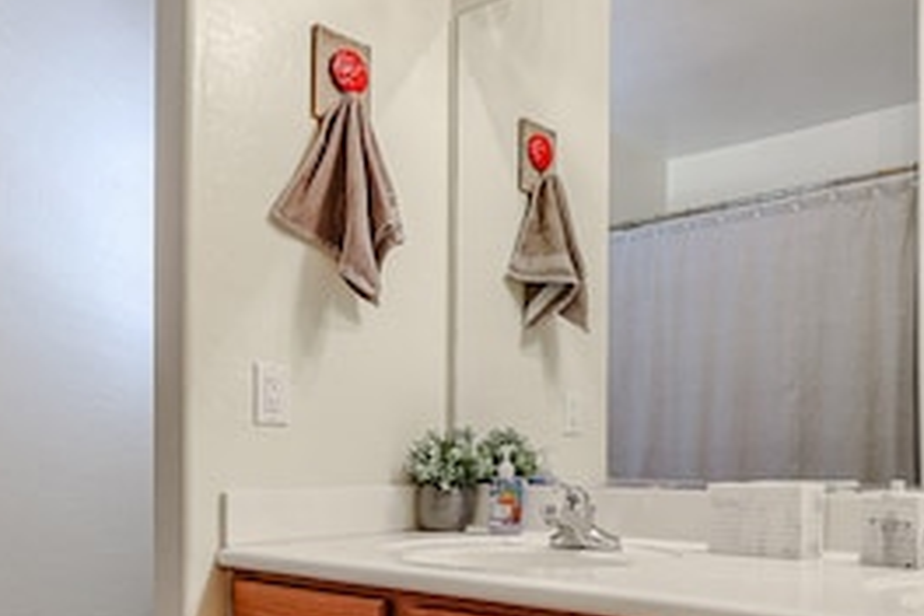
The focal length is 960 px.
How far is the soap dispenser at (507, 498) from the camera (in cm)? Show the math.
Edges: (510, 452), (504, 534)
True size: about 17.1 cm
Size in the image = sqrt((510 - 504)^2 + (534 - 452)^2) = 82 px
Depth = focal length * true size / size in the image = 960 * 17.1 / 82 = 200.2 cm
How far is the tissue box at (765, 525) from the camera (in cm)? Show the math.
Edges: (706, 520), (824, 520)
True size: about 18.9 cm
Size in the image = 824 - 706 = 118 px
Depth = focal length * true size / size in the image = 960 * 18.9 / 118 = 153.8 cm
